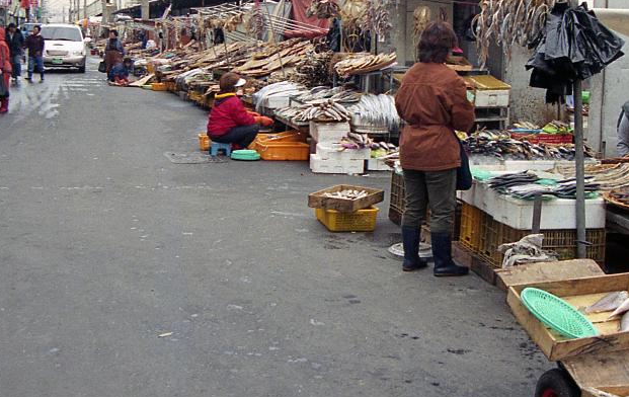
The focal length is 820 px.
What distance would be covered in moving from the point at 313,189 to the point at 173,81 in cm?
1686

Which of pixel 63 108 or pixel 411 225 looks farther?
pixel 63 108

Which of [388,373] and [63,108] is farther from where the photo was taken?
[63,108]

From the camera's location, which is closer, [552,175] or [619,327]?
[619,327]

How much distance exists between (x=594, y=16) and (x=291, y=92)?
930 cm

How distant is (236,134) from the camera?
44.2 ft

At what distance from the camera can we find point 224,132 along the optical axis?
13427mm

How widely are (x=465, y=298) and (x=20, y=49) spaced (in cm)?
2630

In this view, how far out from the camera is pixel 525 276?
4798 millimetres

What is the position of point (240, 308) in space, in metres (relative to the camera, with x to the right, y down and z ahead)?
(-0.53, 0.80, 6.22)

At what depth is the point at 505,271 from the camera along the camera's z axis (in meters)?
4.86

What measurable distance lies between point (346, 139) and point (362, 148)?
11.1 inches

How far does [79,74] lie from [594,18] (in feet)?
110

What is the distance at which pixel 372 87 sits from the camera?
50.2 ft

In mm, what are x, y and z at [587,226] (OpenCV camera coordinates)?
(2236, 232, 6563)

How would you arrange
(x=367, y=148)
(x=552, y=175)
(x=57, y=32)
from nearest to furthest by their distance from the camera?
1. (x=552, y=175)
2. (x=367, y=148)
3. (x=57, y=32)

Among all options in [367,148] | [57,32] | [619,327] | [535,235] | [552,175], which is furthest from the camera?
[57,32]

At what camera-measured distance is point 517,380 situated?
5.04 m

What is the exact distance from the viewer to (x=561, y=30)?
6.18 metres

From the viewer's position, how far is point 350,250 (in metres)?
7.98

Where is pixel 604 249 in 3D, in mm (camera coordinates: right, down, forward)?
(2402, 429, 6661)

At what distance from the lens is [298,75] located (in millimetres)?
16608

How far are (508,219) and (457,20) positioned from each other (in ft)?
38.1
